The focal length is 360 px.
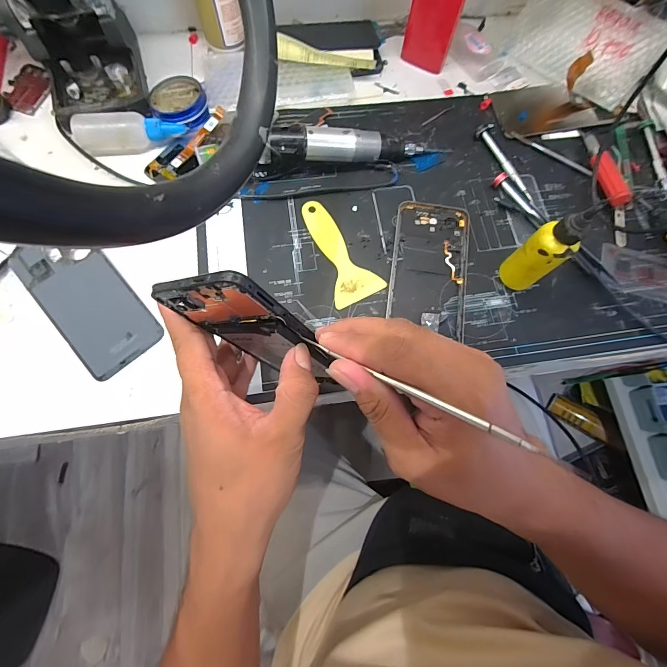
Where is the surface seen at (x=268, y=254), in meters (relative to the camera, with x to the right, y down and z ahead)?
(-0.068, -0.083, 0.369)

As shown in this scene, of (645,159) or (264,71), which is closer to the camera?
(264,71)

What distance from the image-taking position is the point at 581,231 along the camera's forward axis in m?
0.272

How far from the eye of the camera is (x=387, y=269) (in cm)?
36.5

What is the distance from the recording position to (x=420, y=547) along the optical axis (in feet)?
1.262

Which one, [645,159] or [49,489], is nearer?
[645,159]

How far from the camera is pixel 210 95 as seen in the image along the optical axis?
0.397 m

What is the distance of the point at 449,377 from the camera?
0.571 ft

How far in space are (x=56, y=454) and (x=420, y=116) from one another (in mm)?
1224

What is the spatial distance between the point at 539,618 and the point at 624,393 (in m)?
0.709

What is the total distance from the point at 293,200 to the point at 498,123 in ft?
0.866

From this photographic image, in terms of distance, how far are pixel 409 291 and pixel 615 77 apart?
1.153 feet

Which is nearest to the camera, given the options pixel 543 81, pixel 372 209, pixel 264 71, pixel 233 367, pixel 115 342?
pixel 264 71

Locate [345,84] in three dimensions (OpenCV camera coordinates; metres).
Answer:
(0.014, -0.294, 0.411)

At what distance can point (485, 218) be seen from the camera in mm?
385

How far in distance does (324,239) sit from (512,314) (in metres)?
0.207

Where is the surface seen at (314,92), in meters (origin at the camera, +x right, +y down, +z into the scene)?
(-0.023, -0.283, 0.408)

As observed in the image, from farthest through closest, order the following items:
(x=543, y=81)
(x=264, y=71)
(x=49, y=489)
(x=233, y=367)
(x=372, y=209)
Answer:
1. (x=49, y=489)
2. (x=543, y=81)
3. (x=372, y=209)
4. (x=233, y=367)
5. (x=264, y=71)

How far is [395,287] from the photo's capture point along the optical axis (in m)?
0.361

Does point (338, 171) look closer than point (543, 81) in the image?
Yes

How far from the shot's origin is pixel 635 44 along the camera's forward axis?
0.378 m

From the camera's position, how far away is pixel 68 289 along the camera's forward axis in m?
0.348

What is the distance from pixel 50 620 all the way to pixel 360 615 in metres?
1.039
